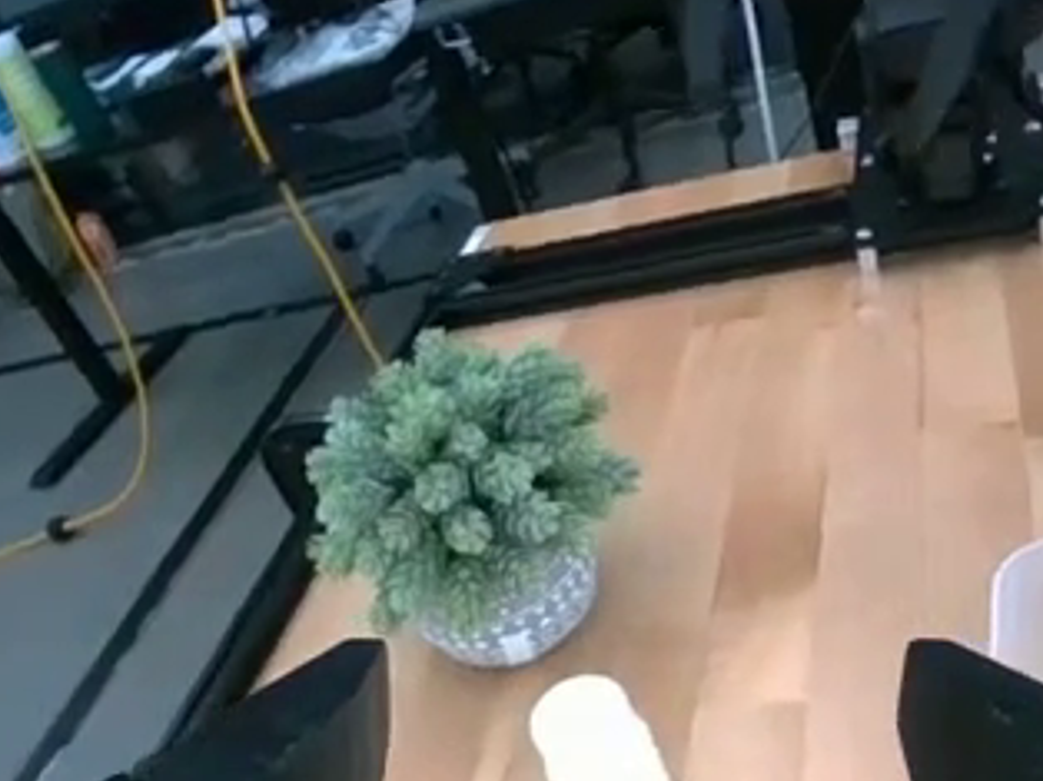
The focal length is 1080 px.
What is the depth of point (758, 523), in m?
0.553
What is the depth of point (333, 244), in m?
3.885
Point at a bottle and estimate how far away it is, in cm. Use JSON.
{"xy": [592, 739], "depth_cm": 38.3}
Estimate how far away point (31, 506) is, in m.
3.122
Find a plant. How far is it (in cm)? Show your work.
Position in the image: (466, 473)
Edges: (332, 574), (585, 379)
Size in the image = √((585 - 332)² + (574 - 379)²) = 319 px
True size ≈ 14.3 cm
Distance = focal length · true size / size in the image = 1080 · 14.3 / 319 = 48.4 cm
